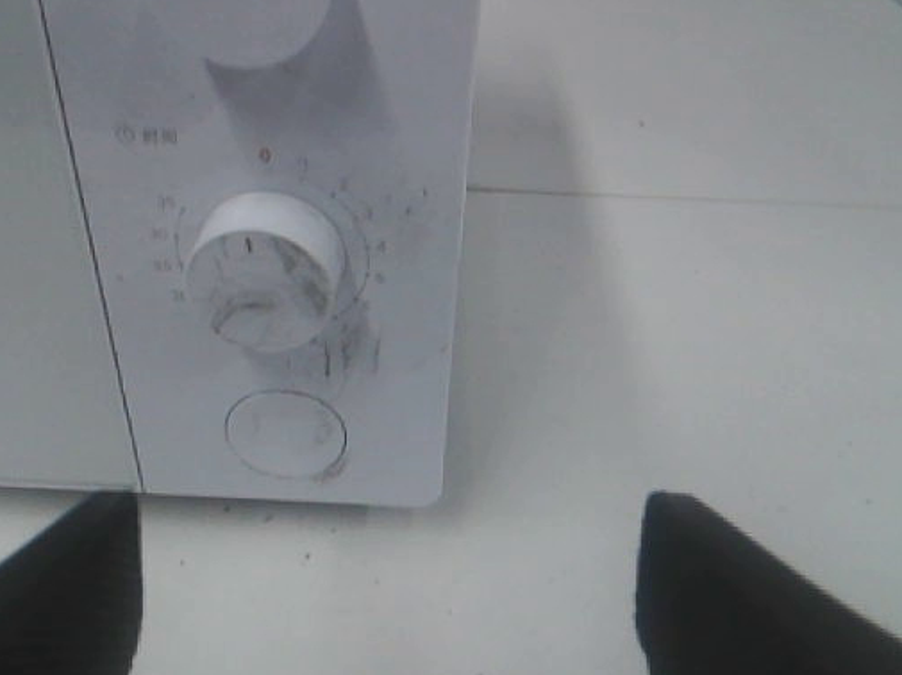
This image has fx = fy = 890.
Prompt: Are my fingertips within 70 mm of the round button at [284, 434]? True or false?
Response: false

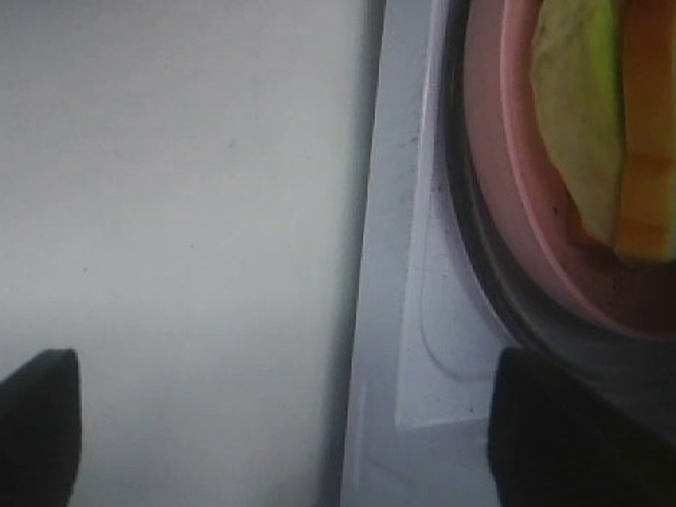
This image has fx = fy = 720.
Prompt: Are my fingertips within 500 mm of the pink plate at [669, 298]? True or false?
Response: true

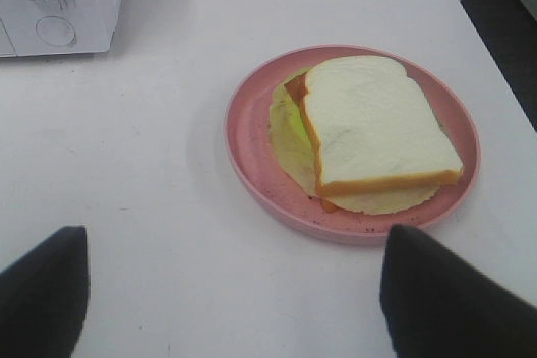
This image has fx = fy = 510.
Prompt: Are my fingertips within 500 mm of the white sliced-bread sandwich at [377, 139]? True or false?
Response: true

